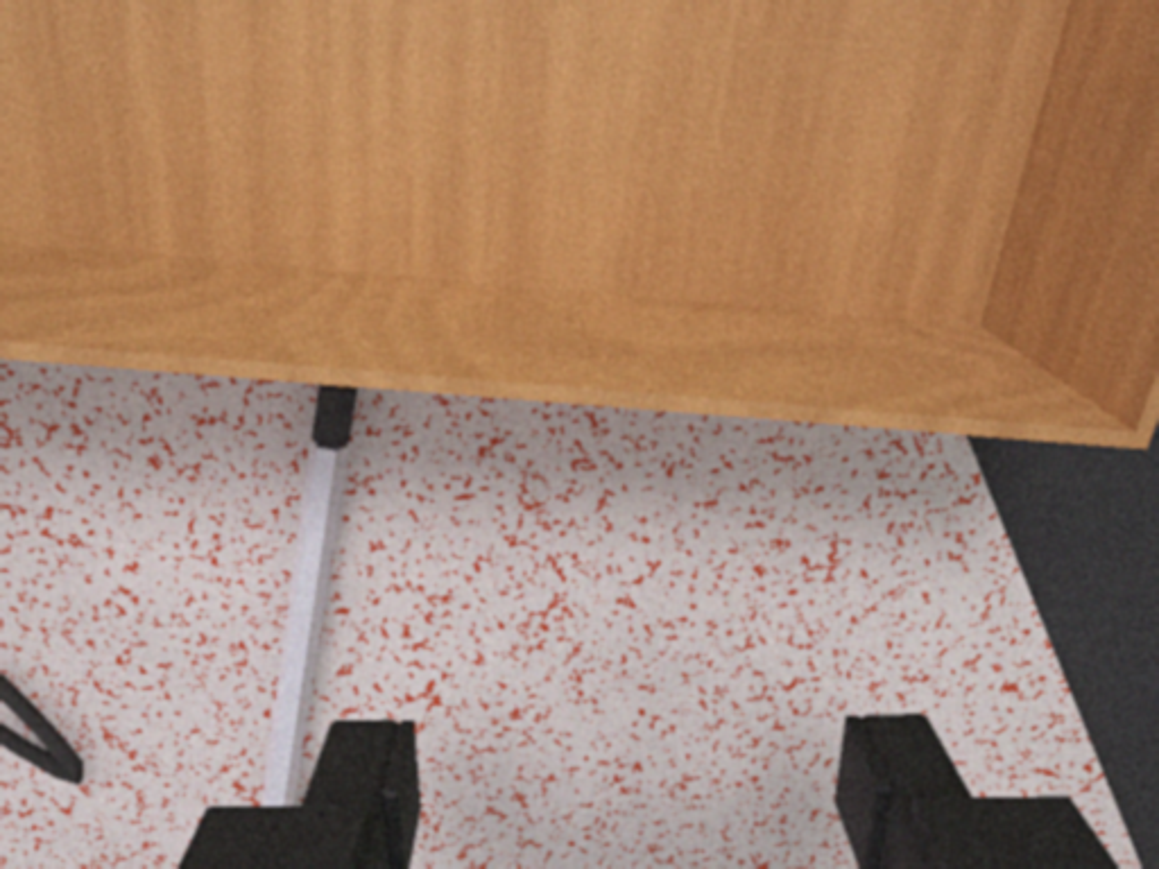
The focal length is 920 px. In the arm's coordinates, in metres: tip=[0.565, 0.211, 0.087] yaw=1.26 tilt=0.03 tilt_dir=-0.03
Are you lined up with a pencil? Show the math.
Pencil: pixel (308, 587)
Where the gripper would land: (606, 546)
Offset right in the picture ≈ -0.066 m
Offset up in the picture ≈ -0.004 m
Picture right, in the arm's axes = (cos(yaw), sin(yaw)) = (cos(1.26), sin(1.26)) = (0.306, 0.952)
Picture up, in the arm's axes = (-sin(yaw), cos(yaw)) = (-0.952, 0.306)
Move = offset right × picture right + offset up × picture up = -0.066 × (0.306, 0.952) + (-0.004) × (-0.952, 0.306) = (-0.016, -0.064) m
Target = tip + move = (0.565, 0.211) + (-0.016, -0.064) = (0.549, 0.147) m
Length of the move = √((-0.016)² + (-0.064)²) = 0.066 m
Lined up (within 0.02 m)? 0.066 ≥ 0.02, so no
